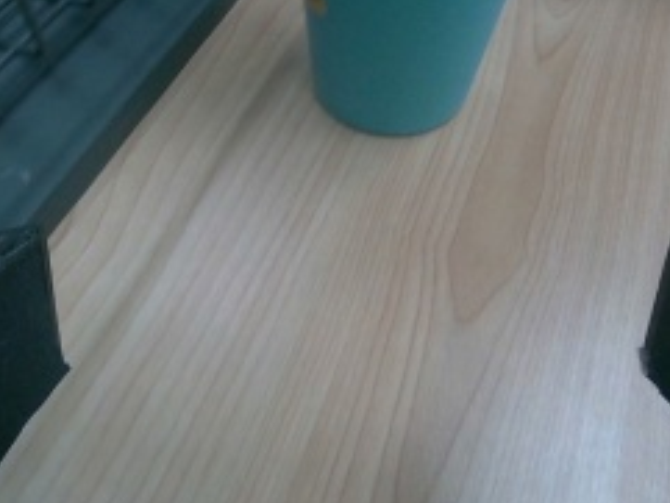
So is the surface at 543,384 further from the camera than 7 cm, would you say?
Yes
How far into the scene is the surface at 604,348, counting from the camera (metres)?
From the lens, the surface at 604,348 is about 0.179 m away.
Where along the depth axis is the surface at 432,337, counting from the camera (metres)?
The distance between the lens and the surface at 432,337 is 0.178 m.
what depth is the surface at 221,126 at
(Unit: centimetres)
From where the picture was taken, the surface at 221,126 is about 22.3 cm away.
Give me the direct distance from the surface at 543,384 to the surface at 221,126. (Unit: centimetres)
The straight-line distance between the surface at 543,384 and the surface at 221,126 is 14.0 cm.
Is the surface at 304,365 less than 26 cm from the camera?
Yes
